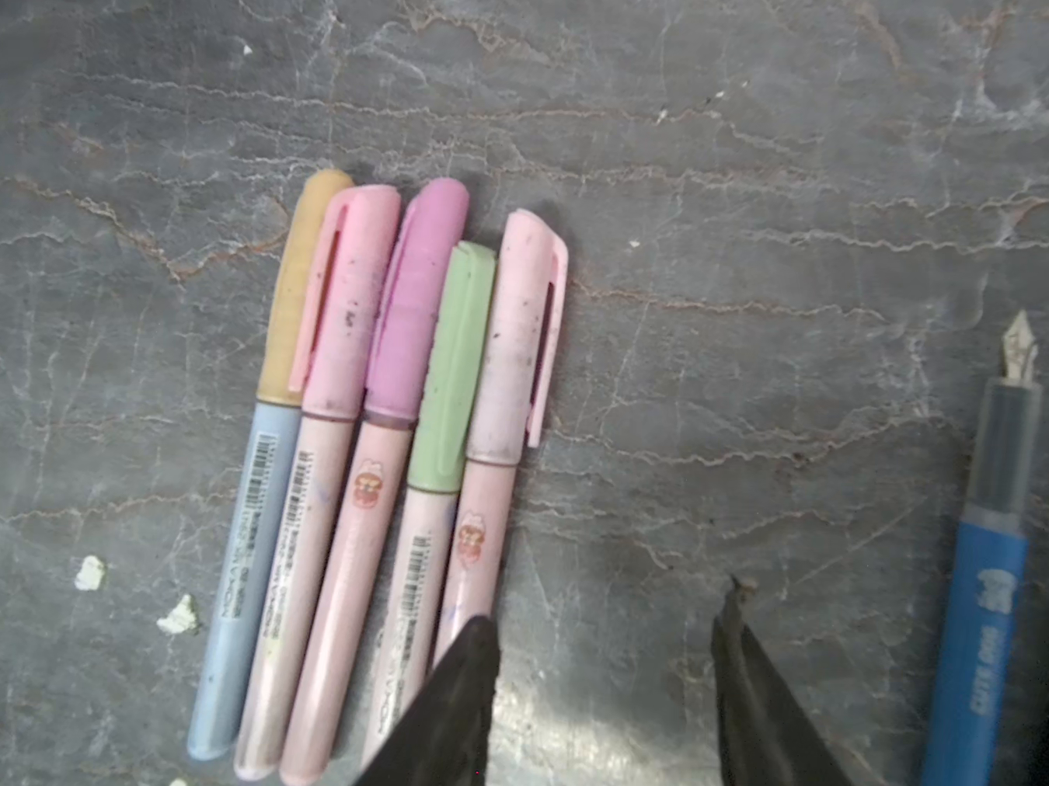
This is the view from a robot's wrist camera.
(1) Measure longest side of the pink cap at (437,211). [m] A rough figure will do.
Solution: 0.06 meters end to end.
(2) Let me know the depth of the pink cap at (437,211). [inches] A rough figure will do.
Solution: Depth: 5 inches.
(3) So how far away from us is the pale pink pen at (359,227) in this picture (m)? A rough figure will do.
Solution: It's roughly 0.14 meters from the lens.
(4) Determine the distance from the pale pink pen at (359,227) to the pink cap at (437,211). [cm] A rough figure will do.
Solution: Estimated: 2 centimeters.
